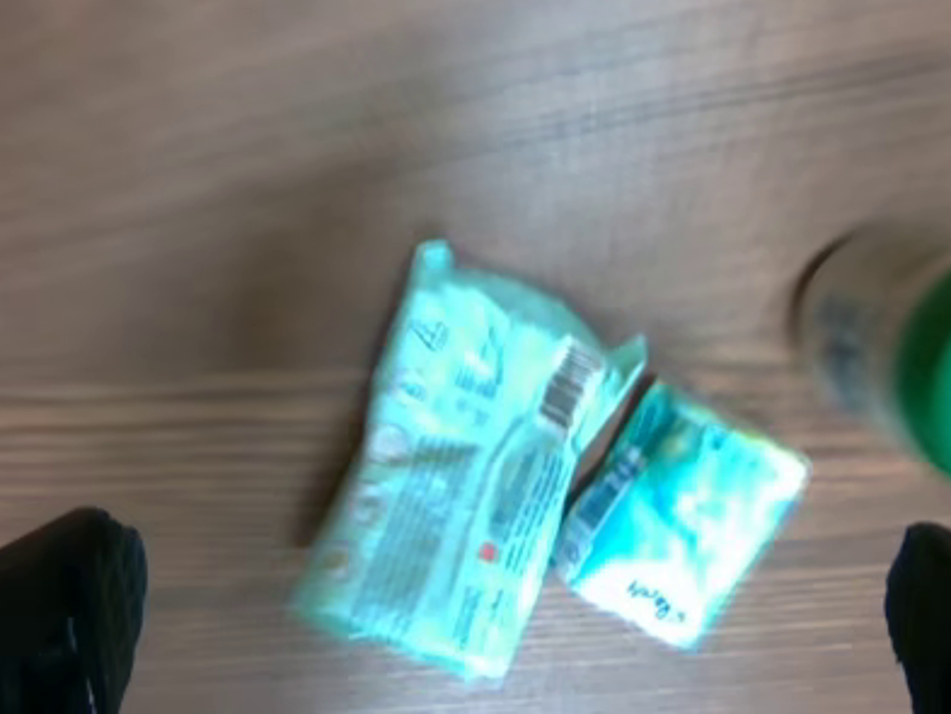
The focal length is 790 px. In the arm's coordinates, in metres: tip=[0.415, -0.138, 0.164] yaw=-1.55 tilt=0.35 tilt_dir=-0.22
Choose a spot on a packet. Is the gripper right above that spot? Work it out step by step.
Packet: at (499, 383)
Going straight down, the gripper lands at: (459, 335)
Gap right in the picture ≈ 0.013 m
Gap up in the picture ≈ -0.014 m
Picture right, in the arm's axes = (cos(yaw), sin(yaw)) = (cos(-1.55), sin(-1.55)) = (0.021, -1.000)
Picture up, in the arm's axes = (-sin(yaw), cos(yaw)) = (1.000, 0.021)
Move = gap right × picture right + gap up × picture up = 0.013 × (0.021, -1.000) + (-0.014) × (1.000, 0.021) = (-0.014, -0.013) m
New position = tip + move = (0.415, -0.138) + (-0.014, -0.013) = (0.401, -0.151) m
Length of the move = √((-0.014)² + (-0.013)²) = 0.019 m
Lined up (within 0.02 m)? 0.019 < 0.02, so yes
